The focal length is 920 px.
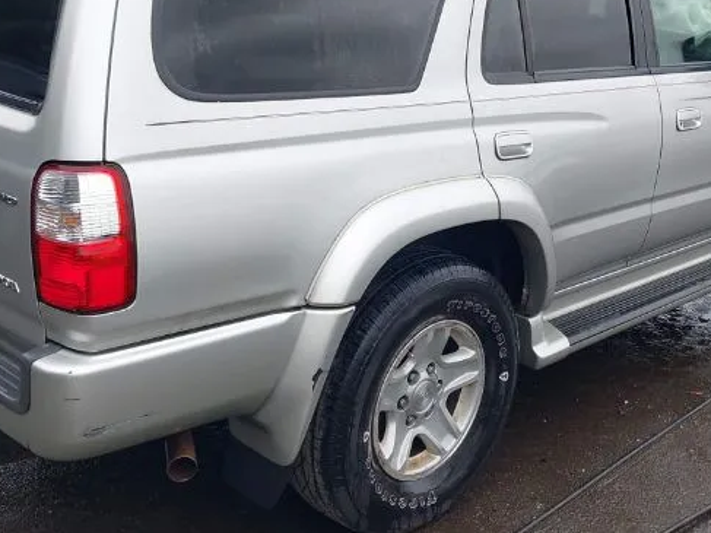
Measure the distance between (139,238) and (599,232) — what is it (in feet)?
6.05

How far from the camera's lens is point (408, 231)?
2.52 meters

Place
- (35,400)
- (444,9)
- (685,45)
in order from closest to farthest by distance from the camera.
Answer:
(35,400), (444,9), (685,45)

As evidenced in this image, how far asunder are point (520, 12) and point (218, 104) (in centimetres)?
124

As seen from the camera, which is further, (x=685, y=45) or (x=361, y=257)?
(x=685, y=45)

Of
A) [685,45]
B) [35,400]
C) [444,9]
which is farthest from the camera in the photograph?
[685,45]

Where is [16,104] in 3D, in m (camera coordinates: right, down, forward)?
(-0.80, -0.38, 2.17)

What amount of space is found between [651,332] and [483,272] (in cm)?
217

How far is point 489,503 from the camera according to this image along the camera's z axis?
318 centimetres

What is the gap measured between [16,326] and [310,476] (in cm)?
92

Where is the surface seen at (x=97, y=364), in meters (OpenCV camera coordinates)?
(-0.58, 0.22, 2.12)

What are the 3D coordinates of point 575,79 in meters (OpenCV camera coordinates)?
(0.76, -0.64, 3.12)

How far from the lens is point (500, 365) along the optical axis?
10.0 feet

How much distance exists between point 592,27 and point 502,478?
64.9 inches

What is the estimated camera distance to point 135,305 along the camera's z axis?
2114 millimetres

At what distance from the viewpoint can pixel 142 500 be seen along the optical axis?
3091mm

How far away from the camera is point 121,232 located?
205 centimetres

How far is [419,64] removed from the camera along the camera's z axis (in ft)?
8.66

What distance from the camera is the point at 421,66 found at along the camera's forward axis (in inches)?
104

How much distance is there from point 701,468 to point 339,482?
1532 mm

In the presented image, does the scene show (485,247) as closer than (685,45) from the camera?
Yes

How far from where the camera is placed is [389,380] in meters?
2.76

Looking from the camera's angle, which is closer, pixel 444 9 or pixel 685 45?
pixel 444 9
